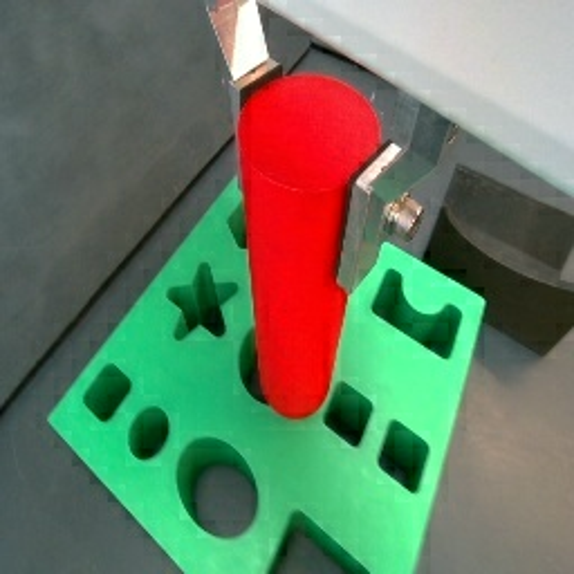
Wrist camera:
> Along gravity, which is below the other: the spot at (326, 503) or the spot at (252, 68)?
The spot at (326, 503) is lower.
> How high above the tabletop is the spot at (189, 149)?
Its height is 0.9 inches.
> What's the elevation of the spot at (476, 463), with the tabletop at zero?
Its height is 0.0 inches.
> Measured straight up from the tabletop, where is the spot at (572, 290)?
It's 2.5 inches up.
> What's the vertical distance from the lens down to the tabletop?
It's 10.8 inches up.
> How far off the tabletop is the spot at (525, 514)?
Its height is 0.0 inches.
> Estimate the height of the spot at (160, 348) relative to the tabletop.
It's 2.0 inches up.
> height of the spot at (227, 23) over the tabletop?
It's 8.5 inches up.
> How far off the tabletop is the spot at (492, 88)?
Its height is 9.4 inches.
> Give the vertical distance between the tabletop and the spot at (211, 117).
Its height is 1.0 inches.
